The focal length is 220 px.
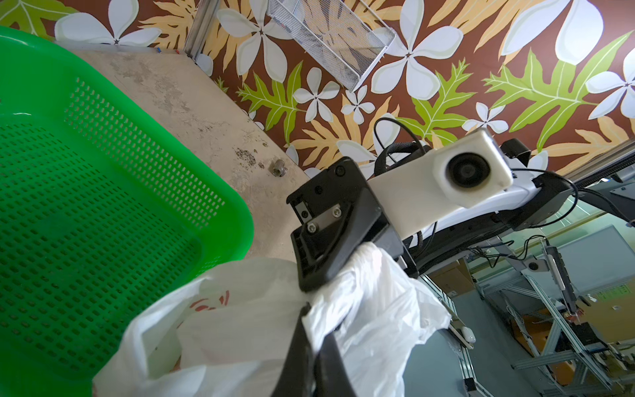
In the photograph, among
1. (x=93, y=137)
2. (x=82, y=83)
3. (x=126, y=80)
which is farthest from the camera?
(x=126, y=80)

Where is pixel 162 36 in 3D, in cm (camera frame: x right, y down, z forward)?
(-41.8, -40.7, 60.7)

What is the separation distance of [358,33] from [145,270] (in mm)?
662

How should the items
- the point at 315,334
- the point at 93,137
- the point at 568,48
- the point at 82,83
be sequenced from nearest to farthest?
the point at 315,334
the point at 82,83
the point at 93,137
the point at 568,48

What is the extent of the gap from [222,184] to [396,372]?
1.046 ft

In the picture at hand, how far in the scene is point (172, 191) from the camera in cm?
34.8

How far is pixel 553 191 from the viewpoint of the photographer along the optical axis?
0.285 meters

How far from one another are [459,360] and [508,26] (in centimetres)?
87.9

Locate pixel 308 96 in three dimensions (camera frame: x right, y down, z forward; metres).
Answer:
(-0.020, -0.286, 0.690)

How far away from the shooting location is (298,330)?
3.10 inches

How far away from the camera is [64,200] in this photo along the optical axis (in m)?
0.279

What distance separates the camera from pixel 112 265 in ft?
0.904

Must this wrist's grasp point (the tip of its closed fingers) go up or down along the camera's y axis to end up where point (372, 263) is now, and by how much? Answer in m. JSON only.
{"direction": "up", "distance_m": 0.018}

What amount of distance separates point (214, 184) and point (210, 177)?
0.012 metres

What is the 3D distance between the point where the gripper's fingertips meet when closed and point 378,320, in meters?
0.028

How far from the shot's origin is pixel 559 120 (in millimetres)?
549

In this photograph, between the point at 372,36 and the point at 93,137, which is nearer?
the point at 93,137

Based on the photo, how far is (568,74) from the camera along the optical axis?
50.8 centimetres

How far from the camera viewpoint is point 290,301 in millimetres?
105

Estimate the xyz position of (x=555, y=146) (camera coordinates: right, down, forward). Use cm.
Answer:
(62.3, -11.8, 57.5)

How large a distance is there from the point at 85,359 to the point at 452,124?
31.55 inches

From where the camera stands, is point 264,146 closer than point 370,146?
Yes

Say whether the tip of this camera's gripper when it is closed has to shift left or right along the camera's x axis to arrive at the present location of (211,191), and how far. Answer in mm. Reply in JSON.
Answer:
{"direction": "left", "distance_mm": 160}

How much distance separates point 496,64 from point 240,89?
72.0 centimetres

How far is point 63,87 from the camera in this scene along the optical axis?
29.9 cm

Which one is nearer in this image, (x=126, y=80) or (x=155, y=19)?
(x=126, y=80)

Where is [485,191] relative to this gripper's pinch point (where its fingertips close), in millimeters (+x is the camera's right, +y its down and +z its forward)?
(97, -53, 32)
